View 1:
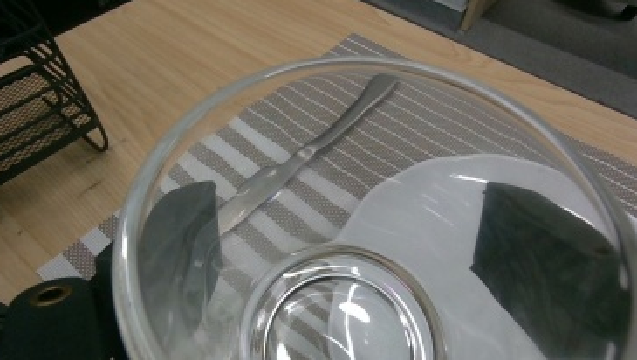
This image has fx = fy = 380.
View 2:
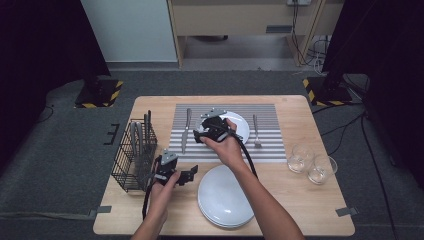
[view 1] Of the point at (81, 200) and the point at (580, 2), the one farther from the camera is the point at (580, 2).
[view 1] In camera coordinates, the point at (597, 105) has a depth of 0.30 meters.
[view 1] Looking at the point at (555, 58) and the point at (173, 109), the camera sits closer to the point at (173, 109).
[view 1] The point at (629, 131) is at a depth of 0.29 meters.
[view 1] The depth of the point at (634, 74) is 1.28 meters.
